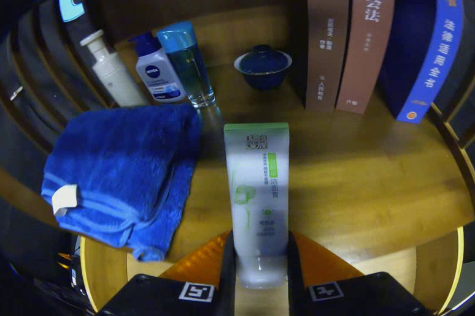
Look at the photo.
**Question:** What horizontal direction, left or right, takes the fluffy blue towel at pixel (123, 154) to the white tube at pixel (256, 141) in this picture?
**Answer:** right

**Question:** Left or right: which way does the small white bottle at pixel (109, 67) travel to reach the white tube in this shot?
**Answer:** right

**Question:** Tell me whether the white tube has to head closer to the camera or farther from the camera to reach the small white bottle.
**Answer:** farther

